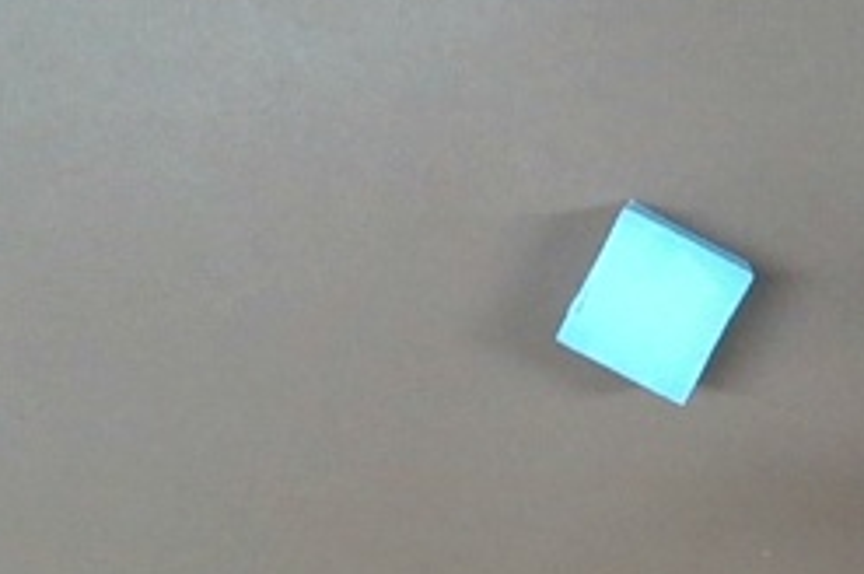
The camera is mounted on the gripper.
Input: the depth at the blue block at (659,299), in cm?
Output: 55.3 cm
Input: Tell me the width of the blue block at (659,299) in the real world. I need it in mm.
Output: 57 mm
